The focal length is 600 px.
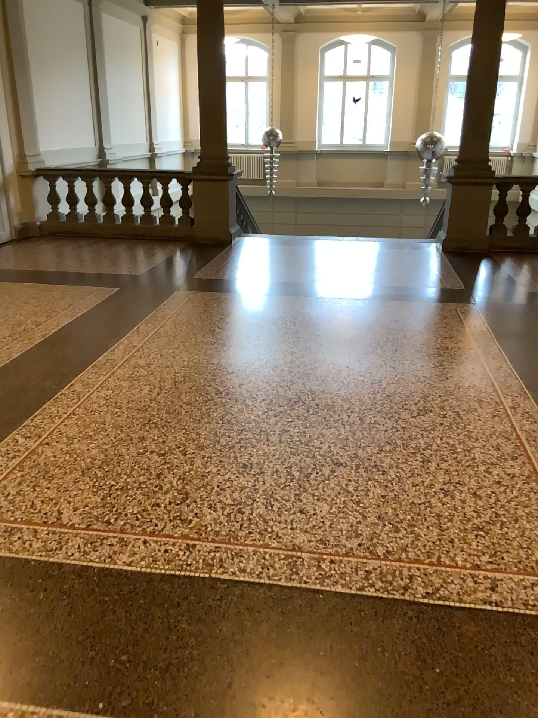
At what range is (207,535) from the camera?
89.5 inches

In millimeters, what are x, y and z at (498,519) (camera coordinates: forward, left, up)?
(2375, -920, -668)

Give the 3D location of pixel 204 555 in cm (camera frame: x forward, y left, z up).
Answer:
(217, 23, -74)

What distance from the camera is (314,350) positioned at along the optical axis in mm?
4184

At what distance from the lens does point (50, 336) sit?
440cm

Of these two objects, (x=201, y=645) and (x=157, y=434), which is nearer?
(x=201, y=645)

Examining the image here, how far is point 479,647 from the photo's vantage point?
1.80 metres

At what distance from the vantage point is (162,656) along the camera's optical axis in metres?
1.75

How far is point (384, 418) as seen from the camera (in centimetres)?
323

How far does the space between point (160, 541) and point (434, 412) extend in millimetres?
1730

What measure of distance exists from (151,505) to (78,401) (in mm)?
1160

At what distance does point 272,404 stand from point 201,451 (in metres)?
0.64

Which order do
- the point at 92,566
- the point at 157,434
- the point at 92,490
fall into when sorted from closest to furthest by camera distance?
the point at 92,566 → the point at 92,490 → the point at 157,434

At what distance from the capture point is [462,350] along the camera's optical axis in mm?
4199

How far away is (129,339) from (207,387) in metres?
1.03

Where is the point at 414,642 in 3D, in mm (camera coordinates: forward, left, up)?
(1819, -448, -888)

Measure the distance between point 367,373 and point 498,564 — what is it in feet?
5.90

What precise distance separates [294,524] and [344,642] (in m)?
0.59

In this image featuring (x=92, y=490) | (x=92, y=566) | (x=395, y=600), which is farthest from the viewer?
(x=92, y=490)

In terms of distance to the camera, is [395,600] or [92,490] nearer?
[395,600]

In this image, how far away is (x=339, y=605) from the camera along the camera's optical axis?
195 cm

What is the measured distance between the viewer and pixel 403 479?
265 centimetres
